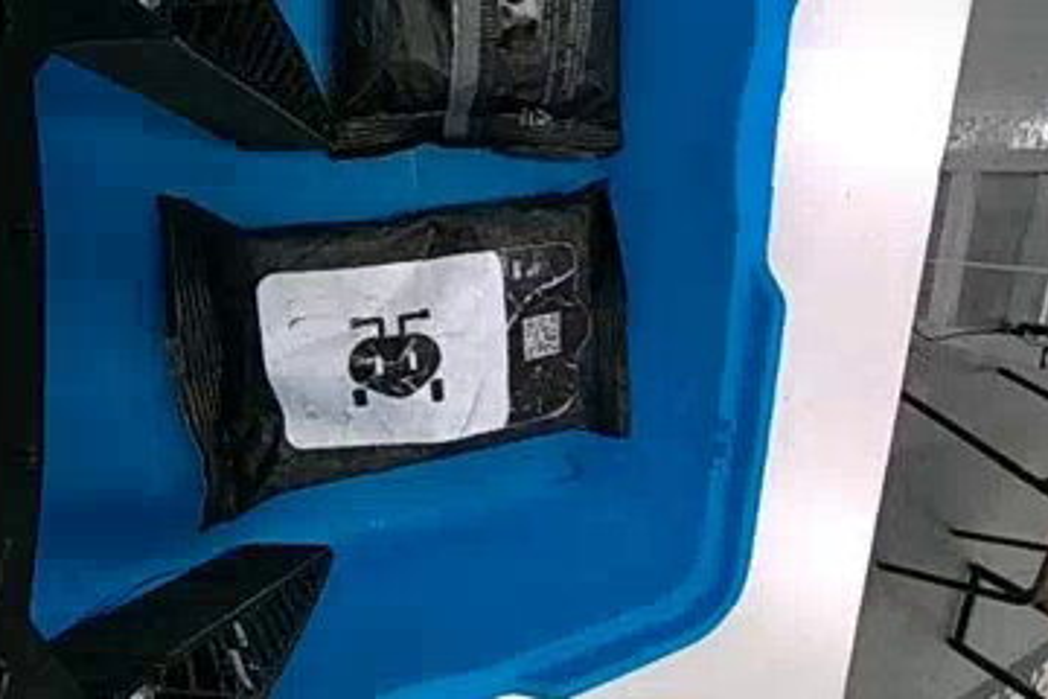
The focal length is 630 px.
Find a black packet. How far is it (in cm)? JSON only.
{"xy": [403, 342], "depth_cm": 18.3}
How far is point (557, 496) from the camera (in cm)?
24.9
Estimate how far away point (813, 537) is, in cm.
35.7
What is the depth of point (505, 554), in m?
0.222
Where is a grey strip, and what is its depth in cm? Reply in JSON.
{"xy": [455, 109], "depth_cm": 18.4}
